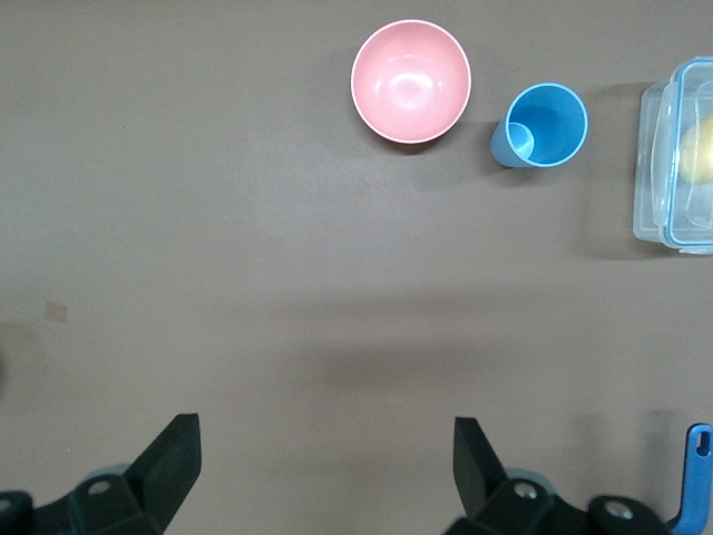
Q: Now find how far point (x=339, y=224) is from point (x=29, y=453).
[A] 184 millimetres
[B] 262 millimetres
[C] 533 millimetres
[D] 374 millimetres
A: C
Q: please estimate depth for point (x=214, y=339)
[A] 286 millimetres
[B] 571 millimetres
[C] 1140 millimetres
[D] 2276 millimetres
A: B
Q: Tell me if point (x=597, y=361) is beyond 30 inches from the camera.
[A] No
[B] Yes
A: A
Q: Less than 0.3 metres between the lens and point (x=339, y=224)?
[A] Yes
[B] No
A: B
